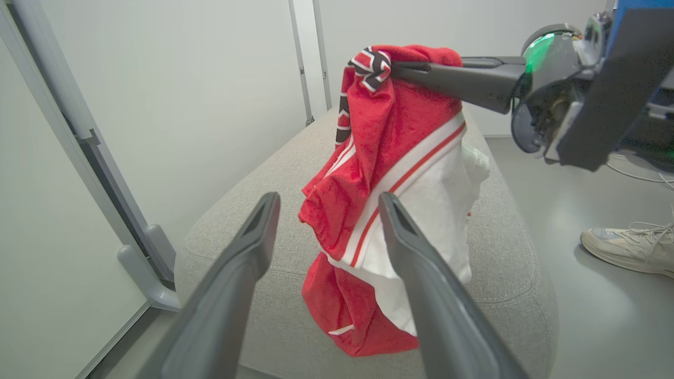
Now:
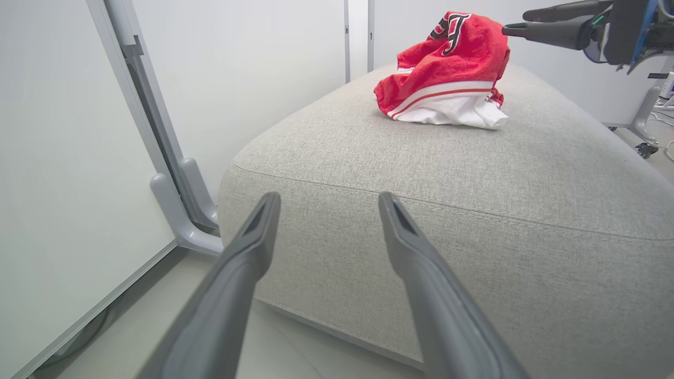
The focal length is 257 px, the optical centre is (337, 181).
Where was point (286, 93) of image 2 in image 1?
[246, 142]
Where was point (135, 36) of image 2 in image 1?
[90, 129]
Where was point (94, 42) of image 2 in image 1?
[53, 145]
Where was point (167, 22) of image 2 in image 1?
[120, 111]
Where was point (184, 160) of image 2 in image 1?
[149, 227]
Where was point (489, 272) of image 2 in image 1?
hidden
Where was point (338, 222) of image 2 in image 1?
[265, 297]
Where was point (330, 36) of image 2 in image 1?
[286, 80]
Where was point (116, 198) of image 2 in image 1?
[86, 276]
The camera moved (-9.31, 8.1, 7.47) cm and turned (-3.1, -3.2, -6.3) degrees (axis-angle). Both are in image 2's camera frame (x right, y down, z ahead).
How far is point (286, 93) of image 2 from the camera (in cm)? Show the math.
Same point in image 1: (246, 142)
Lens distortion: small
Without the rotation = (246, 142) rotated by (3.1, 3.2, 6.3) degrees = (266, 120)
Parallax in y = 120 - 93 = 27 px
Pixels from centre = 120 - 181 = -61 px
Depth = (focal length × move down - pixels from centre × move ahead) / parallax = (257 × 8.1 - (-61) × 7.47) / 27 = (2081.7 - (-455.67)) / 27 = 2537.37 / 27 = 94.0 cm
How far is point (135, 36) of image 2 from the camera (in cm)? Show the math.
Same point in image 1: (90, 129)
Lens distortion: too large to triangulate
Depth by eye ≈ 45.5 cm
